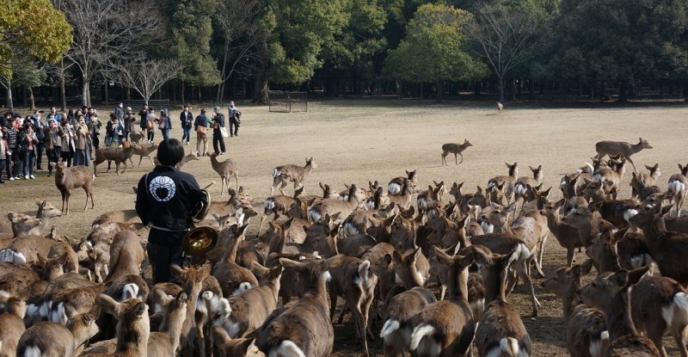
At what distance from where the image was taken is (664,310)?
22.0ft

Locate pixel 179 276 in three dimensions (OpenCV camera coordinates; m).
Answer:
(-1.54, 0.91, 6.79)

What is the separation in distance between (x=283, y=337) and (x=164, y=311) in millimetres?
1106

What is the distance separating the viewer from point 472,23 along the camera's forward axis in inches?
2388

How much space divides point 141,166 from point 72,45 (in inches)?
1066

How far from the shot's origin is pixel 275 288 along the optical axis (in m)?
7.50

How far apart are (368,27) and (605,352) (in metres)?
63.0

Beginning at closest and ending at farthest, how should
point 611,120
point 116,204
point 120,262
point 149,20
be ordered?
point 120,262 < point 116,204 < point 611,120 < point 149,20

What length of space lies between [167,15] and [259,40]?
7.69 metres

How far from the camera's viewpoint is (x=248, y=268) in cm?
905

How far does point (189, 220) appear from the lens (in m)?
7.09

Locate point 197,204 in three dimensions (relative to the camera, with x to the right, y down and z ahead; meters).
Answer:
(-1.41, 0.25, 7.00)

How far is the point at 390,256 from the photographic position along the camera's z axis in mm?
8336

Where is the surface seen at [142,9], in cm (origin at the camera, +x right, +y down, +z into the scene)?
(-1400, -1176, 5050)

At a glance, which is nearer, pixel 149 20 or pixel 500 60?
pixel 149 20

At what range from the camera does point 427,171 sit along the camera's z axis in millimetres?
21047

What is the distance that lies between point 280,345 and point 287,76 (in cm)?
5374

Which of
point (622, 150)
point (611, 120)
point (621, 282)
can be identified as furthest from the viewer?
point (611, 120)

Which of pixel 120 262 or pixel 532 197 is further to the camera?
pixel 532 197

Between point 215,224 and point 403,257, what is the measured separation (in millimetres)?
4842

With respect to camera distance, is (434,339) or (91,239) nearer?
(434,339)

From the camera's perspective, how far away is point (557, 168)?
2053 centimetres

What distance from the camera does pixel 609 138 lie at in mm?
29484
